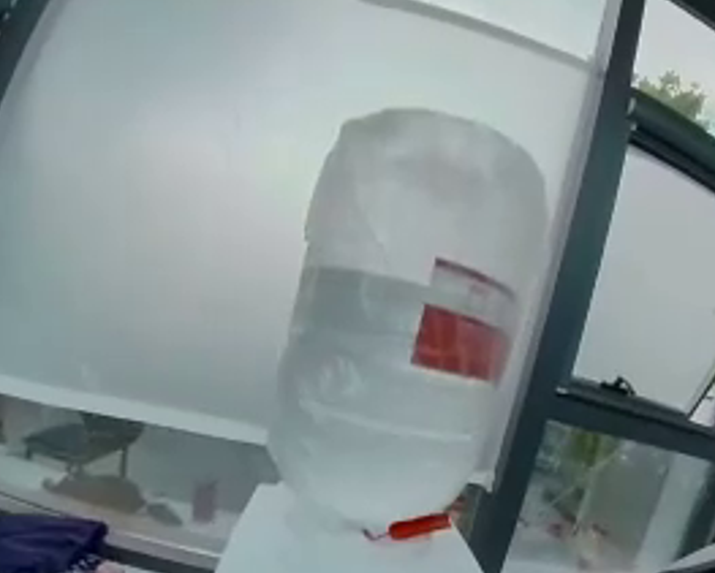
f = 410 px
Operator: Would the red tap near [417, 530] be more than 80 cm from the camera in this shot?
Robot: no
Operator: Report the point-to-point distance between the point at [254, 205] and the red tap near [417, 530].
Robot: 87.2 cm
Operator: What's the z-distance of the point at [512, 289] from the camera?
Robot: 40.9 cm
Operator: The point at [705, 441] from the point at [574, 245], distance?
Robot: 73.0 cm
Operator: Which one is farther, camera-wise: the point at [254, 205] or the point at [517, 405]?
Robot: the point at [254, 205]
